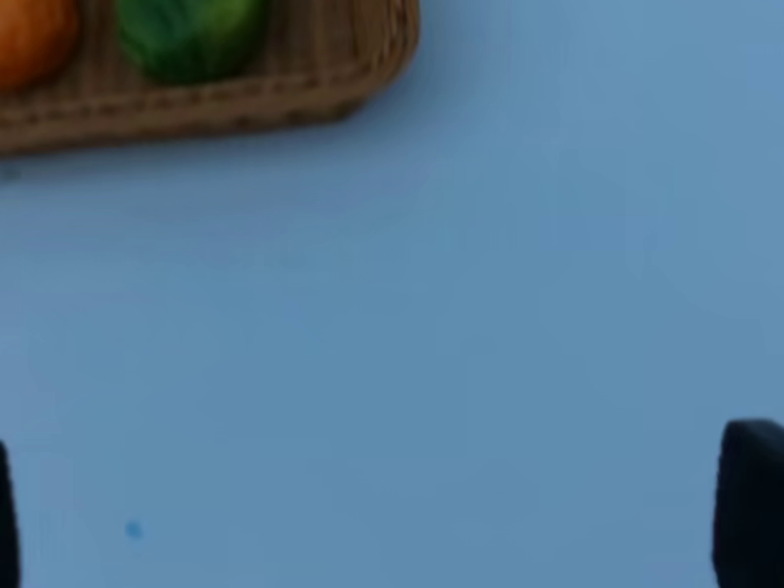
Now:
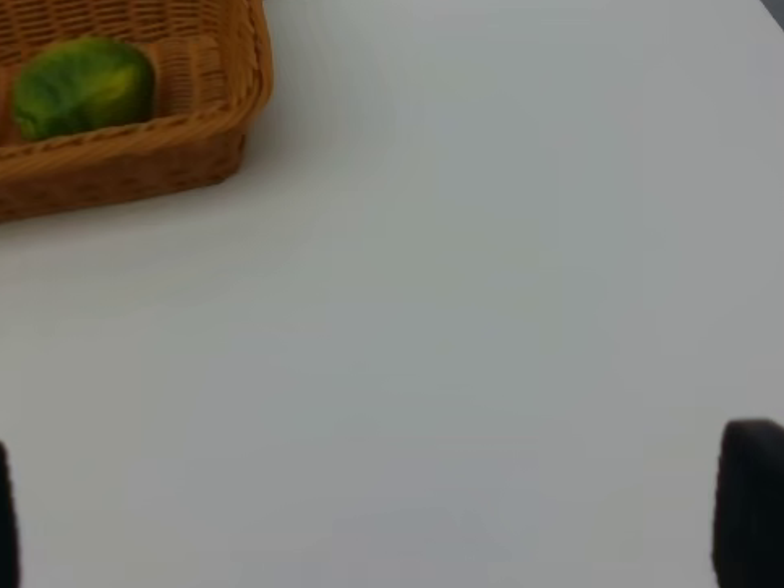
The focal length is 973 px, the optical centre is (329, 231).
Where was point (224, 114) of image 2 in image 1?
[362, 77]
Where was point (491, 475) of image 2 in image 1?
[633, 539]
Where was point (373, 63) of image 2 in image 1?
out of view
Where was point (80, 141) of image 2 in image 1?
[197, 98]
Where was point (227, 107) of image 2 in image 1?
[367, 68]
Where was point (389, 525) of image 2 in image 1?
[520, 583]
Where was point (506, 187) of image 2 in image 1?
[674, 163]
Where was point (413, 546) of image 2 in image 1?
out of view
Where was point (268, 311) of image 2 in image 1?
[395, 299]
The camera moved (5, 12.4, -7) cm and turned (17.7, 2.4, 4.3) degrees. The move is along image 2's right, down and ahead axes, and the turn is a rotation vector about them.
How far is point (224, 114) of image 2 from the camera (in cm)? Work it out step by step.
Match in image 1: (362, 77)
Lens distortion: small
Without the rotation = (362, 77) rotated by (-17.7, -2.4, -4.3) degrees = (321, 379)
Disparity in y = 379 - 114 = 265 px
Pixels from centre = 379 - 231 = 148 px
Depth = (focal length * move down - pixels from centre * move ahead) / disparity = (973 * 12.4 - 148 * (-7)) / 265 = (12065.2 - (-1036)) / 265 = 13101.2 / 265 = 49.4 cm
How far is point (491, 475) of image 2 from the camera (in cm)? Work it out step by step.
Match in image 1: (633, 539)
Lens distortion: small
Without the rotation = (633, 539) rotated by (-17.7, -2.4, -4.3) degrees = (671, 883)
Disparity in y = 883 - 475 = 408 px
Pixels from centre = 883 - 231 = 652 px
Depth = (focal length * move down - pixels from centre * move ahead) / disparity = (973 * 12.4 - 652 * (-7)) / 408 = (12065.2 - (-4564)) / 408 = 16629.2 / 408 = 40.8 cm
